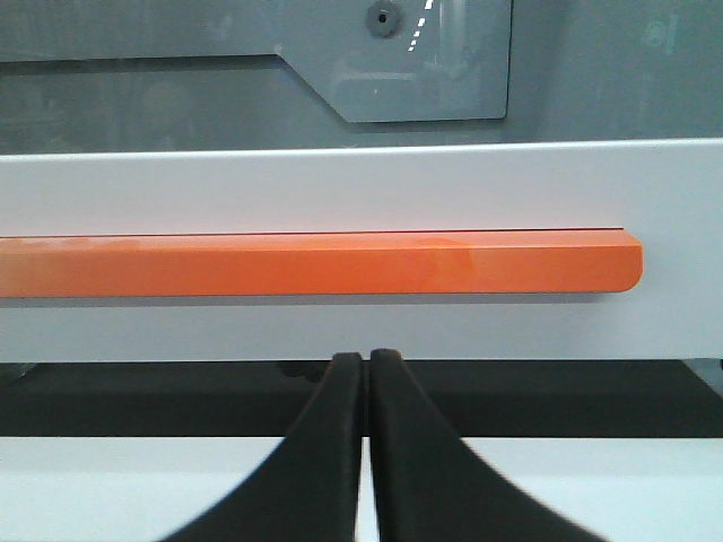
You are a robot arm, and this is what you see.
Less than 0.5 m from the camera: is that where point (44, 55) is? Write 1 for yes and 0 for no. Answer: 0
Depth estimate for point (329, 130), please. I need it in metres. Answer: 0.950 m.
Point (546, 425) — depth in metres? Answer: 0.332 m.
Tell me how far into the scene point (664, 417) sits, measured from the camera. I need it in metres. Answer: 0.338 m.
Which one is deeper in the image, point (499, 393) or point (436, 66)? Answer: Point (436, 66).
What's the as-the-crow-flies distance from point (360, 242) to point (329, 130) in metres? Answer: 0.745 m.
